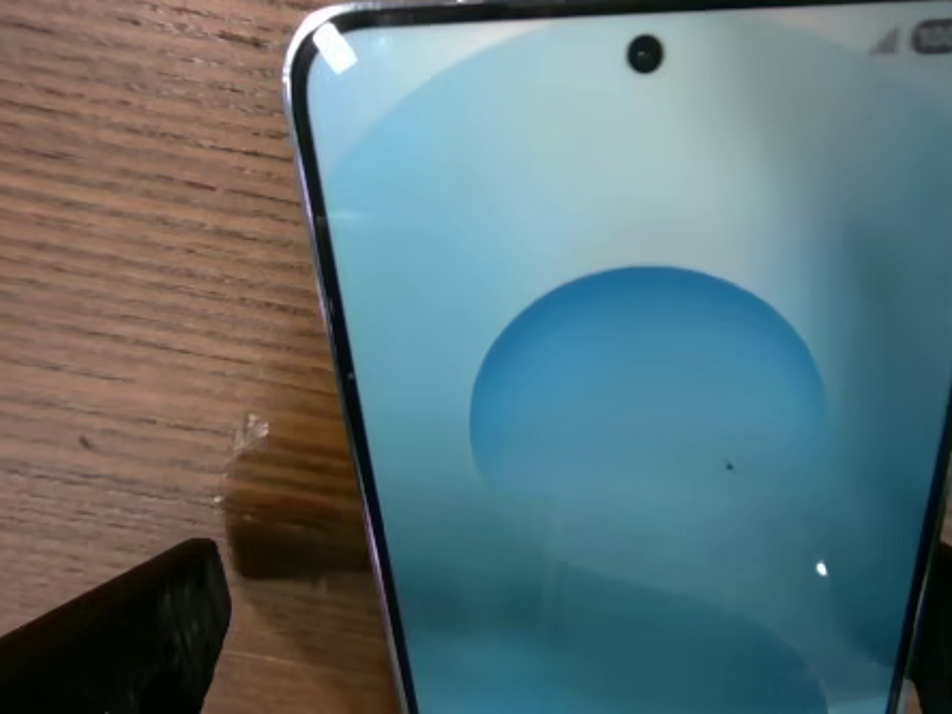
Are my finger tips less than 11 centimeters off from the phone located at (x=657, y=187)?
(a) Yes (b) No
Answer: a
